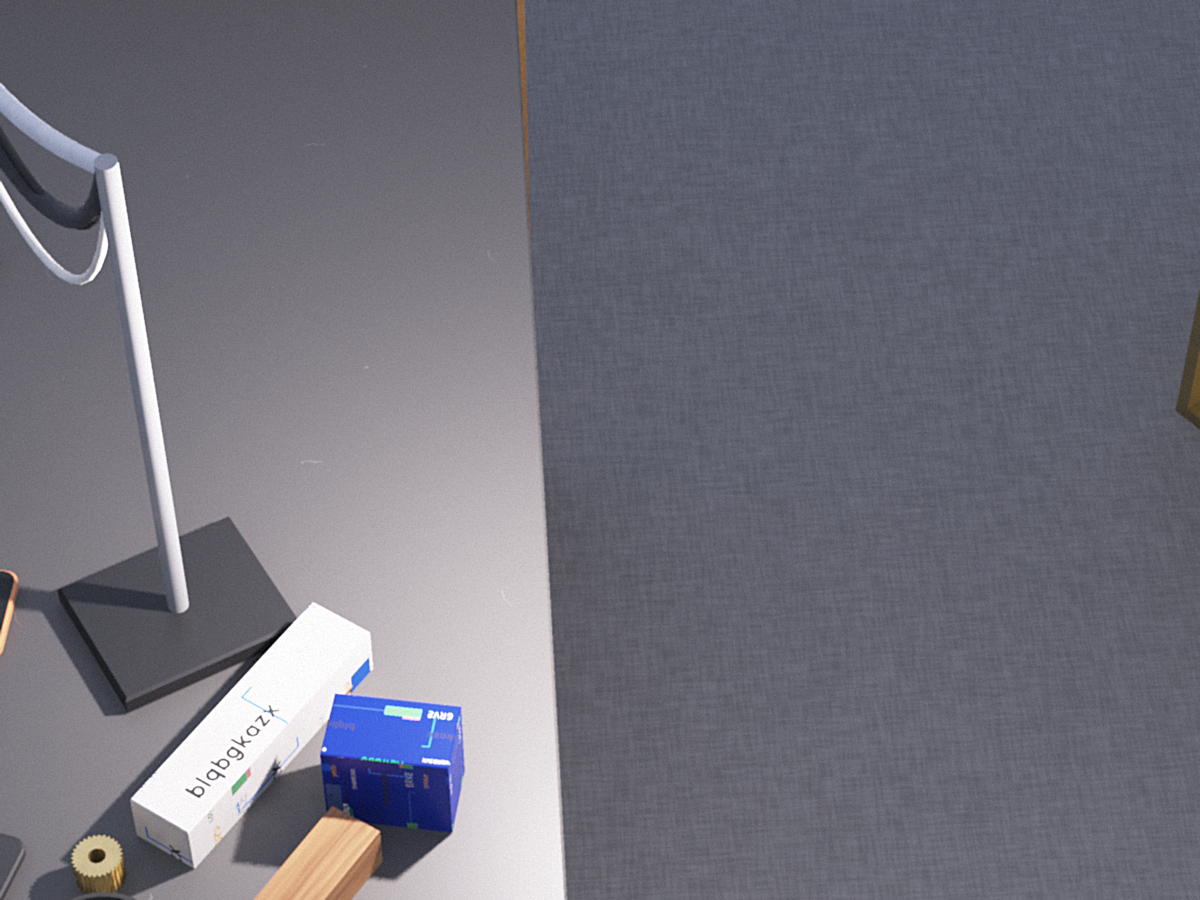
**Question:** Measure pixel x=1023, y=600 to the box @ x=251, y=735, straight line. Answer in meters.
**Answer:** 1.30 m

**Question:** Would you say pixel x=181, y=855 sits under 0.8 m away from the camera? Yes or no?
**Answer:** no

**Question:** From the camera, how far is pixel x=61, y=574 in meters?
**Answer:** 2.08 m

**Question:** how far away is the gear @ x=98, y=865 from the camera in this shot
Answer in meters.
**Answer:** 1.90 m

